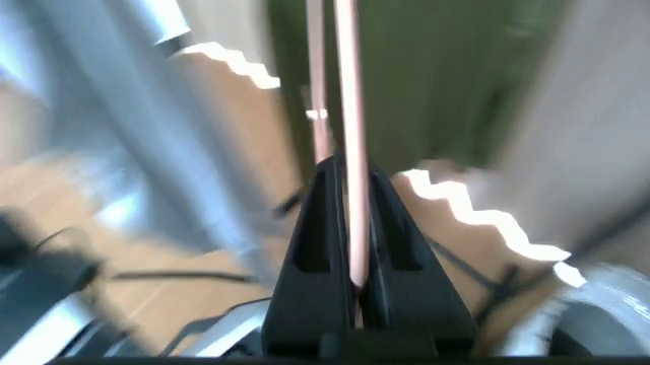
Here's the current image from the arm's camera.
Is point [579, 69] farther from the camera than point [461, 34], or is it the other way around?
Point [579, 69] is the more distant one.

Which is nearer to us in this shot, point [548, 259] or point [180, 275]?
Point [548, 259], it seems.

how much further back is point [506, 257] compared to point [458, 52]
(Unit: cm)
It's 53.0 centimeters deeper.

Compute the depth of point [501, 284] in camera coordinates. (Unit: cm)
Around 101.5 centimeters.

What's the as-the-crow-flies distance from point [506, 257] to point [548, 259] in cm?
The distance is about 12.4 centimeters.

